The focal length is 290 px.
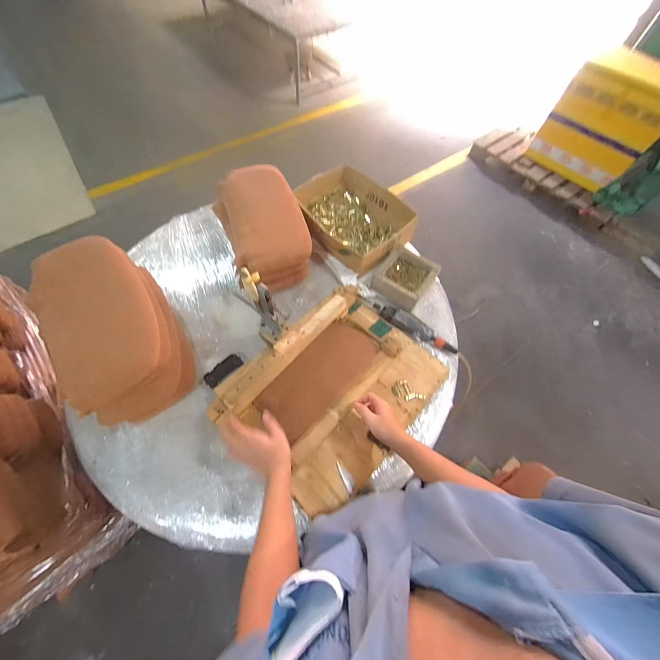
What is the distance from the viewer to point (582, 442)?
1482 mm

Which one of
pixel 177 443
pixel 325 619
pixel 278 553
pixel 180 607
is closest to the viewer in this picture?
pixel 325 619

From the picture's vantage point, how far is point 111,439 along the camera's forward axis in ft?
2.435

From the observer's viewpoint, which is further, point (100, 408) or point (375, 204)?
point (375, 204)

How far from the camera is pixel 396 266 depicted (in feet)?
3.237

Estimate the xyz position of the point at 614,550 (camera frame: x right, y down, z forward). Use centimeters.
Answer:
(19.3, 15.0, 19.8)

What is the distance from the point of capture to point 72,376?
24.12 inches

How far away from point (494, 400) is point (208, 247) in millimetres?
1677

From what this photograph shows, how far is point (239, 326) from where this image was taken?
91.0 cm

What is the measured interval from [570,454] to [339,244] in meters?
1.593

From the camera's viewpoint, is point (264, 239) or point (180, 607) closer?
point (264, 239)

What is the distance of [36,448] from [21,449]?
0.126ft

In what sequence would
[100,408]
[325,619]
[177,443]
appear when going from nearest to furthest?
[325,619]
[100,408]
[177,443]

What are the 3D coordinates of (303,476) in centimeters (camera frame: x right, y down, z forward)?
(-6.6, 35.9, 71.4)

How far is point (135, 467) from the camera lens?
0.721 meters

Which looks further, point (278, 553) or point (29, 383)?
point (29, 383)

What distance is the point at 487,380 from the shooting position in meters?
1.711

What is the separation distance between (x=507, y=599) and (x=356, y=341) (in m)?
0.646

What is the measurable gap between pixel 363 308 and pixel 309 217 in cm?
37.3

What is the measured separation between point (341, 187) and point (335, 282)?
45.4cm

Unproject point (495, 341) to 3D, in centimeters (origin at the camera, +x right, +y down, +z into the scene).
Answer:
(101.2, 7.3, 178.6)

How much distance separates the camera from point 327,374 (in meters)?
0.769

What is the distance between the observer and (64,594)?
1216 millimetres
